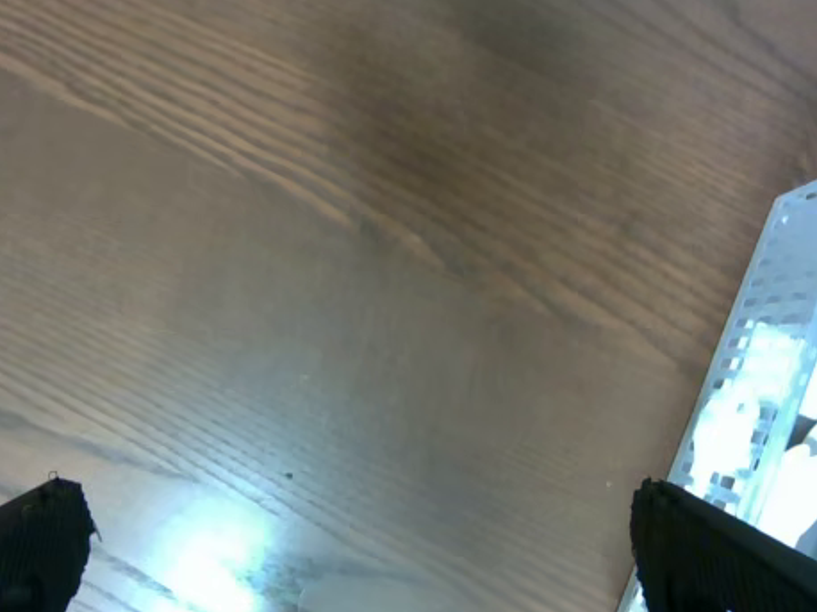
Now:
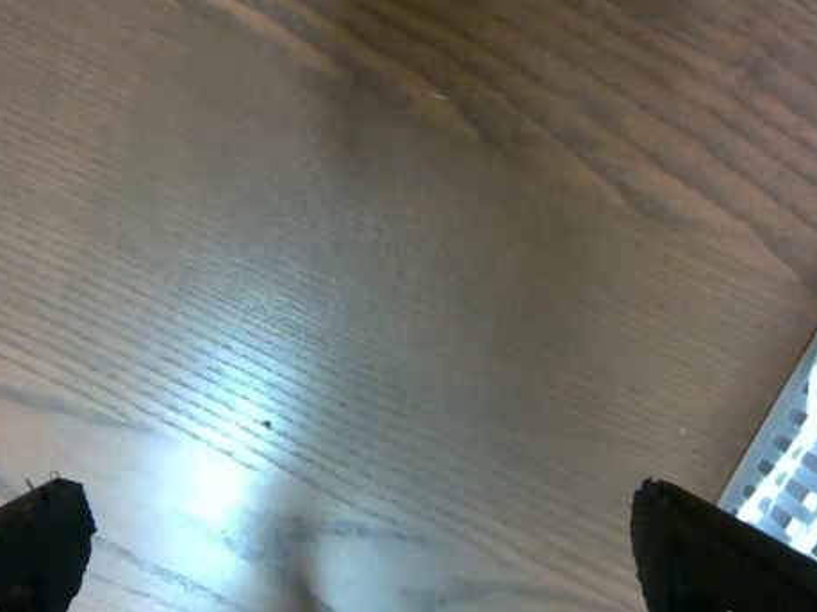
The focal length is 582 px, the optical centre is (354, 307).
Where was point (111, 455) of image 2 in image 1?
[163, 501]
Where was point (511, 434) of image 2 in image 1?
[476, 486]
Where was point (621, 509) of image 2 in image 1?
[568, 550]
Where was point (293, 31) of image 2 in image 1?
[320, 196]
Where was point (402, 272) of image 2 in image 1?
[392, 358]
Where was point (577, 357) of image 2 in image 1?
[522, 425]
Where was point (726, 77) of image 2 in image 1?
[607, 230]
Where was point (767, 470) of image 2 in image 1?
hidden
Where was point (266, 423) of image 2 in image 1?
[288, 475]
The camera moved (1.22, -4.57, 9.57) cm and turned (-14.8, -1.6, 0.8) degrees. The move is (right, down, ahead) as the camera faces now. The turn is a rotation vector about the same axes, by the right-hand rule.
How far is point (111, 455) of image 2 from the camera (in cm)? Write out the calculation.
Match in image 1: (163, 501)
Lens distortion: small
With the camera's turn undone = (163, 501) rotated by (14.8, 1.6, -0.8) degrees = (191, 345)
Shift in y = 345 - 455 = -110 px
Pixels from centre = 345 - 307 = 38 px
Depth = (focal length * move down - pixels from centre * move ahead) / shift = (582 * (-4.57) - 38 * 9.57) / (-110) = (-2659.74 - 363.66) / (-110) = -3023.4 / (-110) = 27.5 cm
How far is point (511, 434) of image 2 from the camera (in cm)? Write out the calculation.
Match in image 1: (476, 486)
Lens distortion: small
With the camera's turn undone = (476, 486) rotated by (14.8, 1.6, -0.8) degrees = (489, 329)
Shift in y = 329 - 434 = -105 px
Pixels from centre = 329 - 307 = 22 px
Depth = (focal length * move down - pixels from centre * move ahead) / shift = (582 * (-4.57) - 22 * 9.57) / (-105) = (-2659.74 - 210.54) / (-105) = -2870.28 / (-105) = 27.3 cm
